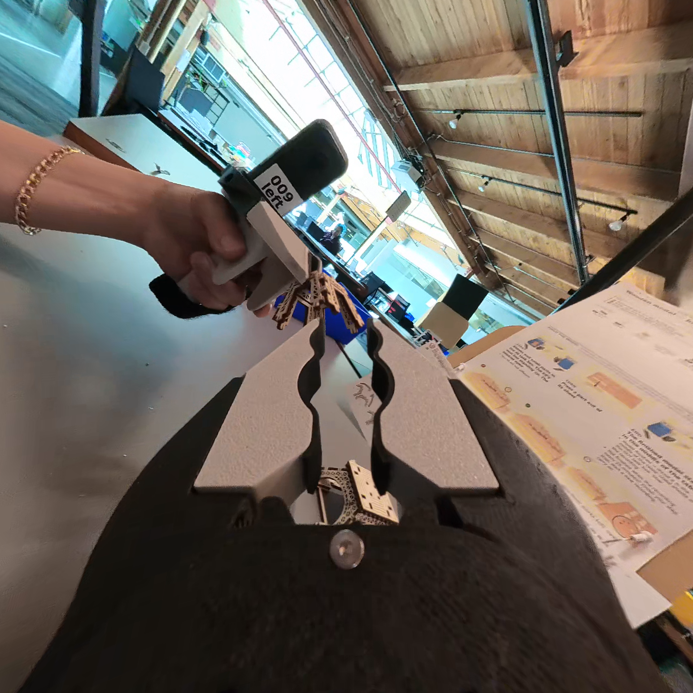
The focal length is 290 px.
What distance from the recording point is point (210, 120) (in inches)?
193.33

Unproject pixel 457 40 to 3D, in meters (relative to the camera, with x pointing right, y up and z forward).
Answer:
(1.242, 3.413, 3.244)

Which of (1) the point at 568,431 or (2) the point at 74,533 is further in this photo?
(1) the point at 568,431

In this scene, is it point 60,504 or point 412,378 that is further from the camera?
point 60,504

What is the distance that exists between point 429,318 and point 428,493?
7.431 ft

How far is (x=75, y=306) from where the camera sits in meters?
0.23

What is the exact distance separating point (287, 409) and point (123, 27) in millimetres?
6471

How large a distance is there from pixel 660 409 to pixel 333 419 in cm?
41.4

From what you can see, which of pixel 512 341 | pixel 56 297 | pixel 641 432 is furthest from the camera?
pixel 512 341

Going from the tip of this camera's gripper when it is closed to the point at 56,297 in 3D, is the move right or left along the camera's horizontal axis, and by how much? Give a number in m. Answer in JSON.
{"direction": "left", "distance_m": 0.221}

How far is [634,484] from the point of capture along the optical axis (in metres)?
0.32

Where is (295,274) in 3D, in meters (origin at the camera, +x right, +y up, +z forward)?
(-0.027, 0.038, 0.153)

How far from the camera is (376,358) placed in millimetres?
103

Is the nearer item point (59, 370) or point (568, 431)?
point (59, 370)

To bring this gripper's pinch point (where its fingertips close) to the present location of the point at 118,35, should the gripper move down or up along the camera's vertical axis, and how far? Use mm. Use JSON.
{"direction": "up", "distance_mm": 4125}

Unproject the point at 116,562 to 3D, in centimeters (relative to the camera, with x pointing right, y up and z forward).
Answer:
(-4.1, -3.8, 5.1)

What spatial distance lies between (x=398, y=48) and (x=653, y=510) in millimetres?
5638

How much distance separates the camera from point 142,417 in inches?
7.70

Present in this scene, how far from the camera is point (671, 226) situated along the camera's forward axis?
0.71m

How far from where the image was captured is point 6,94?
2.21 meters

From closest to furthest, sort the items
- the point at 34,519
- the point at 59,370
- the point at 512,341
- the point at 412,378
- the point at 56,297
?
the point at 412,378, the point at 34,519, the point at 59,370, the point at 56,297, the point at 512,341

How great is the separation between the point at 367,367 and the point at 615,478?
500 millimetres

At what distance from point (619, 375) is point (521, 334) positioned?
5.29 inches

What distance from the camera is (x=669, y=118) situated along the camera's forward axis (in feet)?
7.87

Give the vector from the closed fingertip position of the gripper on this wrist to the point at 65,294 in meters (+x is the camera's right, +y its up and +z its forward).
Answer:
(-0.222, 0.027, 0.077)

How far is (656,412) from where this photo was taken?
36.4 centimetres

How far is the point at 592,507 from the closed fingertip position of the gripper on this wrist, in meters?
0.37
